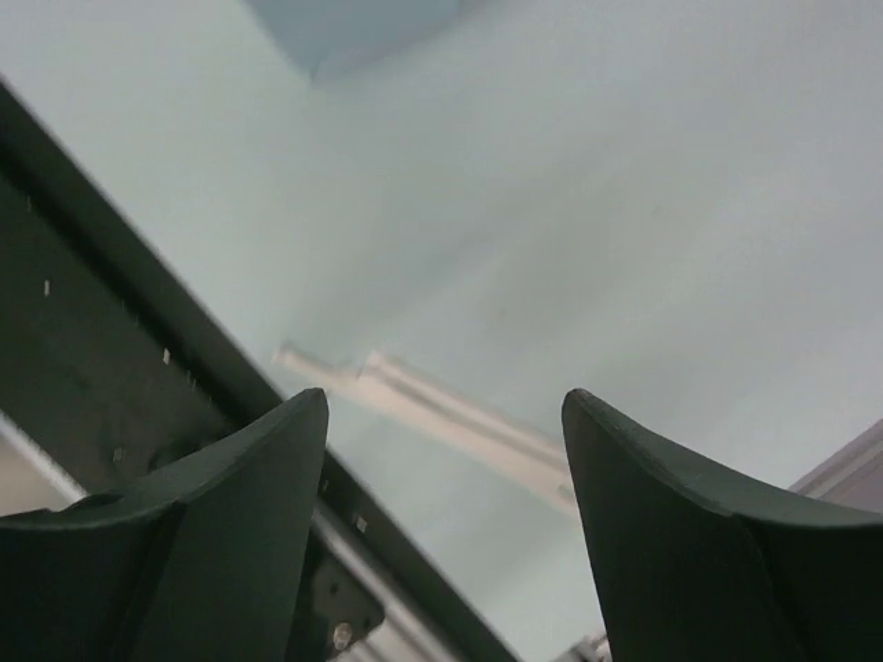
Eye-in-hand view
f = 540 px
| gripper tip distance to the wrapped straws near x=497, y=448 | 282 mm |
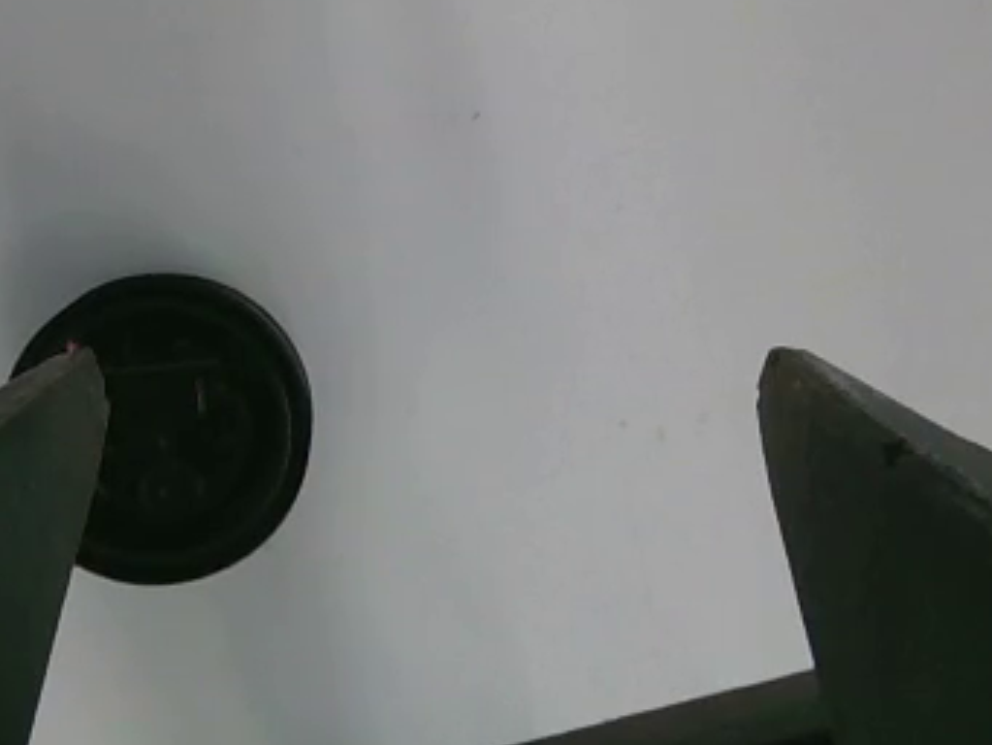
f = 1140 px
| gripper tip distance to the loose black lid | 218 mm |
